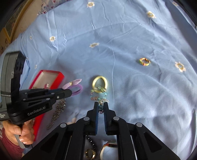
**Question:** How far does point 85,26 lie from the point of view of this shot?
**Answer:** 12.6 inches

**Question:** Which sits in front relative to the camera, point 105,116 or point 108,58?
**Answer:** point 105,116

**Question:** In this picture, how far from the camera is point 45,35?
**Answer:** 13.7 inches

